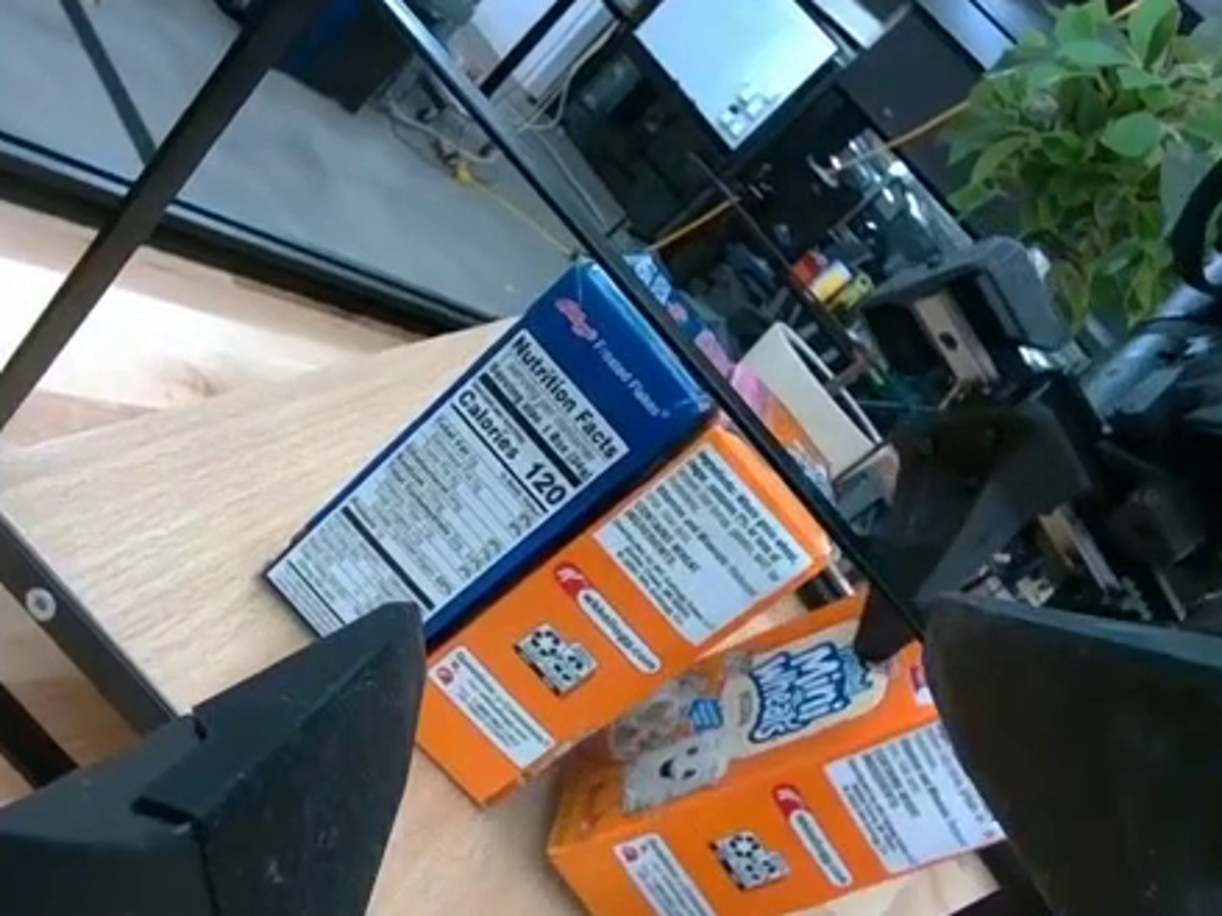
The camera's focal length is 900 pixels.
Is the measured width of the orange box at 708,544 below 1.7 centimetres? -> no
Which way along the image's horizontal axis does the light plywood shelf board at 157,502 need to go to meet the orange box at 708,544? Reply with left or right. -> right
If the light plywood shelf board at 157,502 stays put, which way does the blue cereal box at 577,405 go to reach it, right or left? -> left
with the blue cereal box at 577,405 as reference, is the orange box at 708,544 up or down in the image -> down
